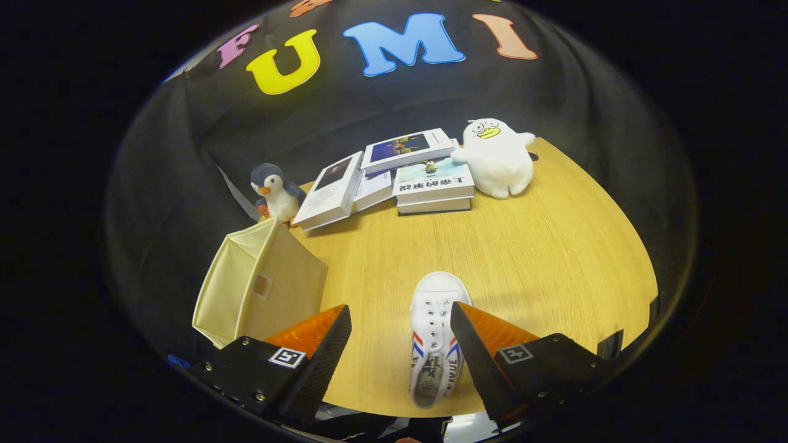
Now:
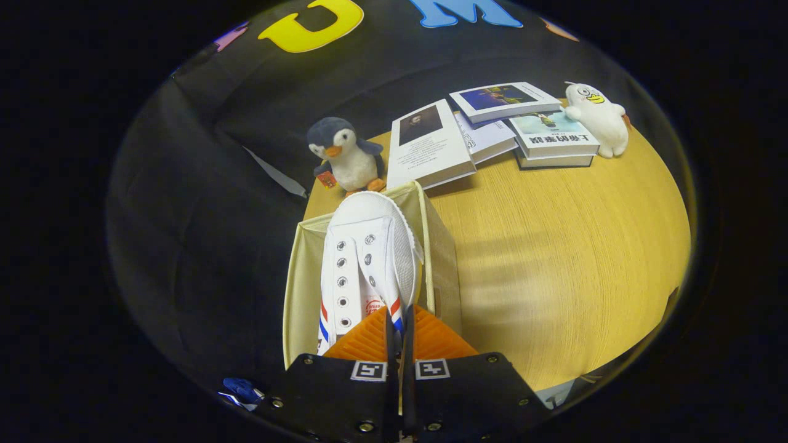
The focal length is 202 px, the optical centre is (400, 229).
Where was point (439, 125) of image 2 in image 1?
[341, 176]
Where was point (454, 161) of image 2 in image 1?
[330, 207]
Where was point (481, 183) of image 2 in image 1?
[363, 226]
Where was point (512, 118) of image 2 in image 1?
[400, 168]
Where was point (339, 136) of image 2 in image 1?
[268, 179]
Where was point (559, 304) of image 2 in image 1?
[395, 333]
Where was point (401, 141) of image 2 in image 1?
[317, 187]
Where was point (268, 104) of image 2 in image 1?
[242, 136]
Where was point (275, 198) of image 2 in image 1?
[234, 219]
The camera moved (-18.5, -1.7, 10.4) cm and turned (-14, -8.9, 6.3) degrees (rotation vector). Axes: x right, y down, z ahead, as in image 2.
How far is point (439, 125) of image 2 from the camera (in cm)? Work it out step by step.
Same point in image 1: (341, 176)
Lens distortion: too large to triangulate
Depth by eye ≈ 37.1 cm
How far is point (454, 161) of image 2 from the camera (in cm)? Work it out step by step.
Same point in image 1: (330, 207)
Lens distortion: too large to triangulate
Depth by eye ≈ 30.8 cm
